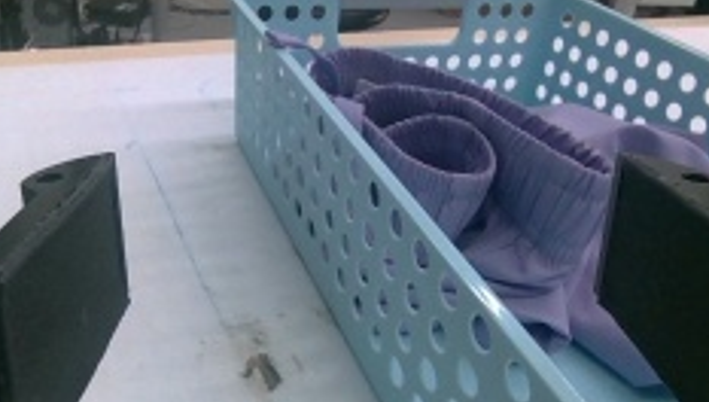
Query: From this vantage point, how far off is the point at column 314, row 199? In millimeters, please.
Result: ~260 mm
Query: What's the camera depth reading for the point at column 467, row 153? In millimeters, please.
Result: ~285 mm
Query: So how much further back is the point at column 178, row 336 than the point at column 664, row 214, then? In millimeters, please.
Result: ~150 mm
Query: Estimate the distance that separates the point at column 664, row 214 and the point at column 150, row 373. In millimeters, please.
Result: ~184 mm
Query: Which one is closer up, the point at column 485, row 80 or the point at column 150, row 373?
Result: the point at column 150, row 373
Query: Checking: how far is the point at column 366, row 71 from my camera right now? In millimeters, please.
Result: ~307 mm
Query: Please give distance of the point at column 178, row 336 from the point at column 314, row 199. In millimeters, please.
Result: ~73 mm
Query: Please compute the straight-line distance between the point at column 366, row 71 and the point at column 467, row 153. In millimeters, please.
Result: ~62 mm
